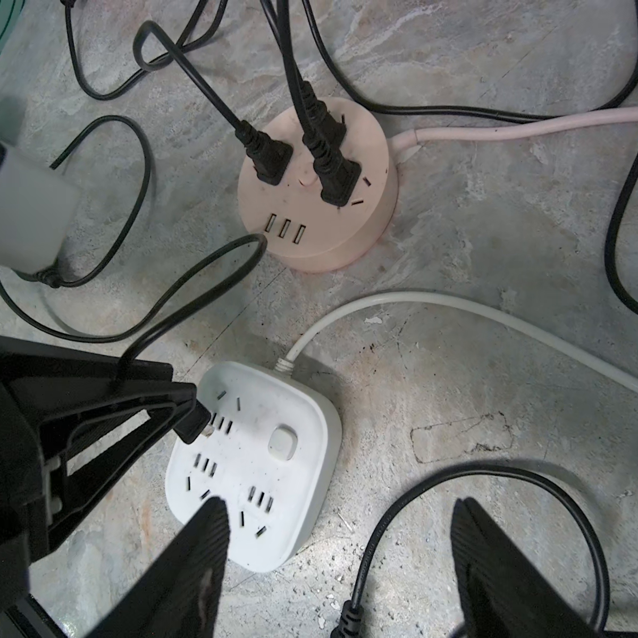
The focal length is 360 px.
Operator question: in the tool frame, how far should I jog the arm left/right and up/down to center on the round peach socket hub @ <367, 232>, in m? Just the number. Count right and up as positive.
0.019, 0.031
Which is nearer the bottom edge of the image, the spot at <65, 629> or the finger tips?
the spot at <65, 629>
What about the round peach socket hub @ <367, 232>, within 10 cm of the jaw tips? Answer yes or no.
no
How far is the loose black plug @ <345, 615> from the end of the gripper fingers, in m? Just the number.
0.138
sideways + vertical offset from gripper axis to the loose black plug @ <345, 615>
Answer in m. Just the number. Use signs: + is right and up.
0.005, -0.131
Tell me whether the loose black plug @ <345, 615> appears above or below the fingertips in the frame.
below
